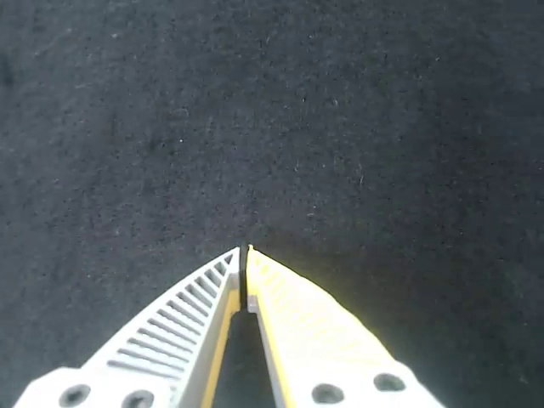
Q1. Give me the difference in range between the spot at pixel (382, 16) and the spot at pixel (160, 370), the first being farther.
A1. 8.1 centimeters

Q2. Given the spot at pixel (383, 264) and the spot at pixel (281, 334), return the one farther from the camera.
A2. The spot at pixel (383, 264)

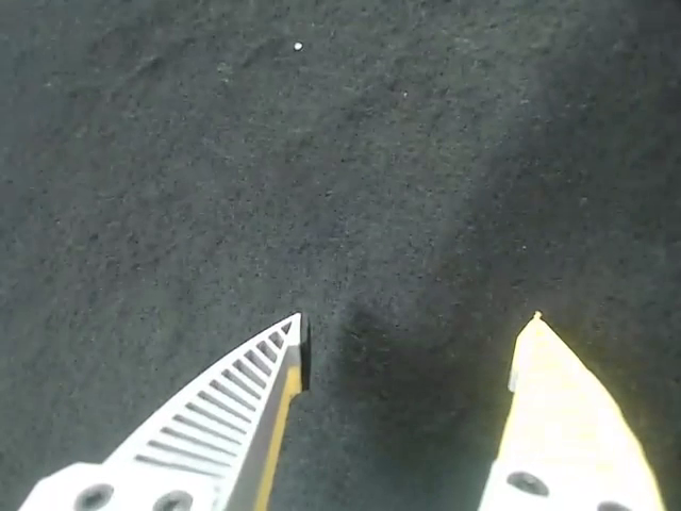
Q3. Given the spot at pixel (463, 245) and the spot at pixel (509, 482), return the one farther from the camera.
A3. The spot at pixel (463, 245)

